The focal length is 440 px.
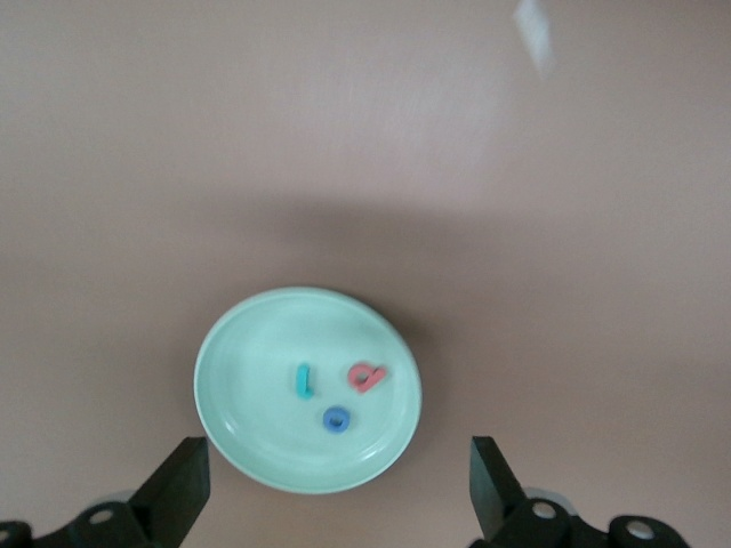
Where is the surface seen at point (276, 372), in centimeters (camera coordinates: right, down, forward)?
(-8.4, 8.5, 40.2)

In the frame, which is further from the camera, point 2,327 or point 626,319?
point 2,327

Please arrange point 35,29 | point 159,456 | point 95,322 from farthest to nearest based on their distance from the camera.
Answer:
point 159,456
point 95,322
point 35,29

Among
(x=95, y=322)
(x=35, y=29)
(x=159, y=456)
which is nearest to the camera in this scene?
(x=35, y=29)

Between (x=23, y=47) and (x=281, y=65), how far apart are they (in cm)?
20.5

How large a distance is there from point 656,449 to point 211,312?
1.421ft

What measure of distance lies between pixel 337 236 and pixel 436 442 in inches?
8.56

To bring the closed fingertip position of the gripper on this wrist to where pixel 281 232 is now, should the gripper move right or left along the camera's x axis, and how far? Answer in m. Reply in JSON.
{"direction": "left", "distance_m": 0.064}

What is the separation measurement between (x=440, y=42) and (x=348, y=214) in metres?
0.149

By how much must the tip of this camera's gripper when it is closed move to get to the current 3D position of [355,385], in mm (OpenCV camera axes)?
(-2, 33, 232)

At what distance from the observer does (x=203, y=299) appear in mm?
395

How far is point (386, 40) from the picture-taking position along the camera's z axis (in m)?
0.336

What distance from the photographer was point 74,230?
1.260ft

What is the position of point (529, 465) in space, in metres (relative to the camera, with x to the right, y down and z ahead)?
(0.154, 0.179, 0.423)

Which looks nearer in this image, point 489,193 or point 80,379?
point 489,193

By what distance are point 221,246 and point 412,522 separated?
1.085ft

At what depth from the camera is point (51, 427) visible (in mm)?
436

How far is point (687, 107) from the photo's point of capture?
0.339 m

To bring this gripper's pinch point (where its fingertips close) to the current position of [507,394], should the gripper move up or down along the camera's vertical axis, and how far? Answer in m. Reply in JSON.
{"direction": "down", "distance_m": 0.044}

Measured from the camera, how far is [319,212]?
1.220 ft

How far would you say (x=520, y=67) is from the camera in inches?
13.27

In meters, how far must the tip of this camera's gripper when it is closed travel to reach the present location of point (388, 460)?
0.256

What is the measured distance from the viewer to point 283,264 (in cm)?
38.4

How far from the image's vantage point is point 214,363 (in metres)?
0.391

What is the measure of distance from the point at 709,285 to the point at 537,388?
169 millimetres

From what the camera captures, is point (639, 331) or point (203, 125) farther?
point (639, 331)

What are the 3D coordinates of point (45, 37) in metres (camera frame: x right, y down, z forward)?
(-0.254, -0.190, 0.346)
